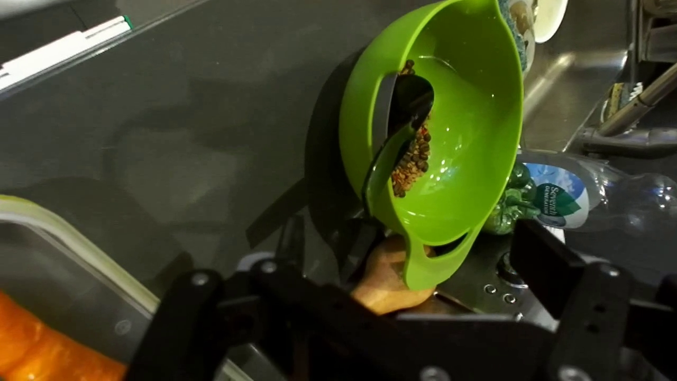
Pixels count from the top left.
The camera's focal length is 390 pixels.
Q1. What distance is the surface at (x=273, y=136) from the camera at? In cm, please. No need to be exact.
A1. 29 cm

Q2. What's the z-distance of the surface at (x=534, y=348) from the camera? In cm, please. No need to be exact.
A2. 9 cm

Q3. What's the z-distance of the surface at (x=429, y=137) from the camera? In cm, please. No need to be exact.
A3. 38 cm

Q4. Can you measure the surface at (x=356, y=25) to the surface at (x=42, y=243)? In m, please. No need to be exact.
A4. 0.27 m

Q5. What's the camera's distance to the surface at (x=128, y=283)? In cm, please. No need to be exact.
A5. 18 cm

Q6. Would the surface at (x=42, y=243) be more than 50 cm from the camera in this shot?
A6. nope

